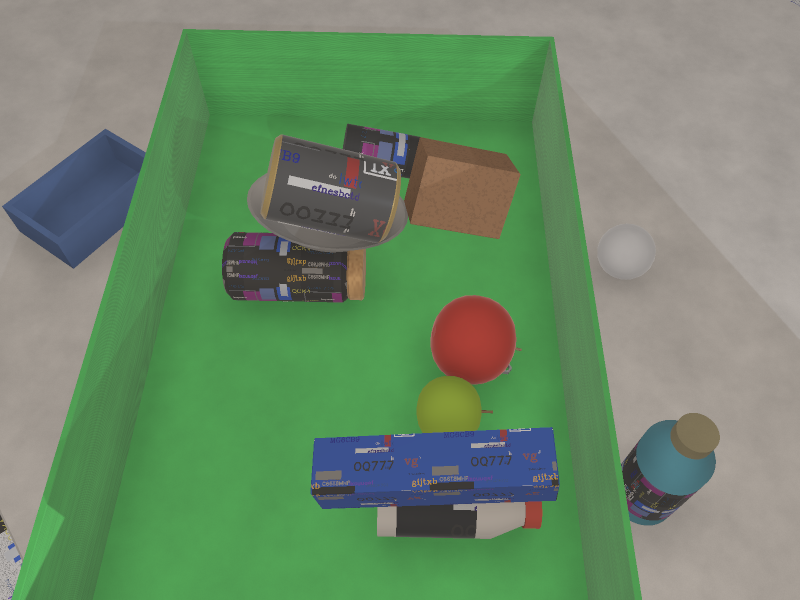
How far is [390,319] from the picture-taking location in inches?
27.63

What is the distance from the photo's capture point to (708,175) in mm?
816

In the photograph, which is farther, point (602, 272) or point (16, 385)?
point (602, 272)

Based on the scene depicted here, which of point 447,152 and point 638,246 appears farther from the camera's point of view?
point 638,246

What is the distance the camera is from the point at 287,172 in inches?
22.73

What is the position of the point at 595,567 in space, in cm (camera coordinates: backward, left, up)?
(-54.2, -15.0, -20.5)

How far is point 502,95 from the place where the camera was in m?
0.825

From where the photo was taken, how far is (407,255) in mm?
745

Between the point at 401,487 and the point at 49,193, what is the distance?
51.6 cm

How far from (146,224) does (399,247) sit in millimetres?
253

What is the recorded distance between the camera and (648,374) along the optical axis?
67.4 cm

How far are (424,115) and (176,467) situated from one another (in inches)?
19.35

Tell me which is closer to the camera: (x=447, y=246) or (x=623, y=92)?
(x=447, y=246)

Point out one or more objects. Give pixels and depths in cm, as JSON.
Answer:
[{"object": "can", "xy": [330, 189], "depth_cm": 58.7}, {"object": "jar", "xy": [289, 271], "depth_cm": 66.2}]

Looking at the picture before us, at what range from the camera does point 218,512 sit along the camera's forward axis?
59.5cm

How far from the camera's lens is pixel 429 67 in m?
0.794

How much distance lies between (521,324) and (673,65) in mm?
463

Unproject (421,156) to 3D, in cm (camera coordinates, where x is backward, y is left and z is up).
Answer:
(-65.3, -2.0, 13.2)
